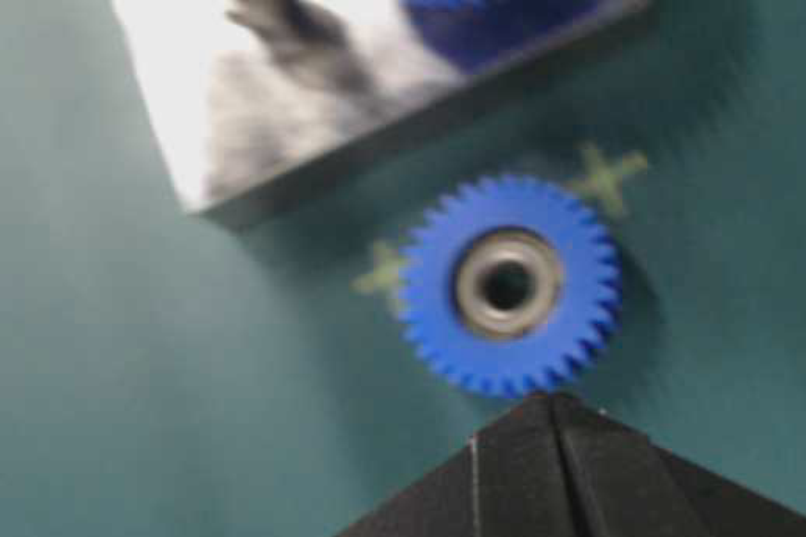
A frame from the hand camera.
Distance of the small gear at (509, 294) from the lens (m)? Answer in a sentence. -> Relative to the camera, the small gear at (509, 294) sits at a depth of 0.290 meters.
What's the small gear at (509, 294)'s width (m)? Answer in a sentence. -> The small gear at (509, 294) measures 0.060 meters across.
